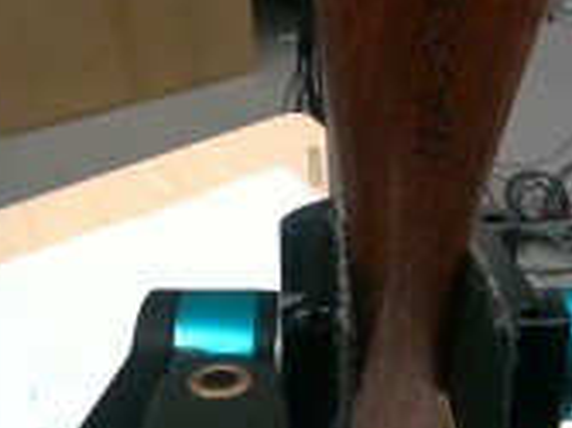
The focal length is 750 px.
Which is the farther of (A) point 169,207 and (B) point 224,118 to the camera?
(B) point 224,118

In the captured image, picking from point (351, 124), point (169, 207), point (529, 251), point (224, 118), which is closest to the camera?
point (351, 124)

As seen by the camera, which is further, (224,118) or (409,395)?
(224,118)

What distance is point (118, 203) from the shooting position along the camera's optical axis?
2.147 feet

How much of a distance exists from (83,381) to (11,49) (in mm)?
1576

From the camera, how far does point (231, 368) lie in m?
0.07

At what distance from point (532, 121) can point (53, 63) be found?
1250mm

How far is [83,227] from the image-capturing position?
2.073 ft

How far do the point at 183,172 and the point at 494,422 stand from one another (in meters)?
0.62

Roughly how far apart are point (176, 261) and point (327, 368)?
0.51m

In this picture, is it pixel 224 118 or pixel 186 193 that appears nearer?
pixel 186 193

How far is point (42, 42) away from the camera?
1.90m

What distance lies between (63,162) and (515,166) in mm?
1113

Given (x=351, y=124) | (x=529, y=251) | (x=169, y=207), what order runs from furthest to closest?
(x=529, y=251) > (x=169, y=207) > (x=351, y=124)

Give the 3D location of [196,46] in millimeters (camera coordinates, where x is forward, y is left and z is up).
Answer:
(2064, 241, 458)

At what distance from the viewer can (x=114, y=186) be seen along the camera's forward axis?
26.65 inches

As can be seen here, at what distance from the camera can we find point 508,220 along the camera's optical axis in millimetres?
1552

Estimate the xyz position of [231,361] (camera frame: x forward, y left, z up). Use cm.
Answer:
(7.0, 0.5, -1.4)

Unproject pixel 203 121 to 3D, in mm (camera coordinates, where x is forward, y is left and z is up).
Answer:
(2006, 217, 245)

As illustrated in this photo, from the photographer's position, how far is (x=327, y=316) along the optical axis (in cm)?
7.7

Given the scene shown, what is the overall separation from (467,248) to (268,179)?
0.57m

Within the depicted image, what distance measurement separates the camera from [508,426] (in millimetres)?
76

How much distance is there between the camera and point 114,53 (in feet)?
6.51
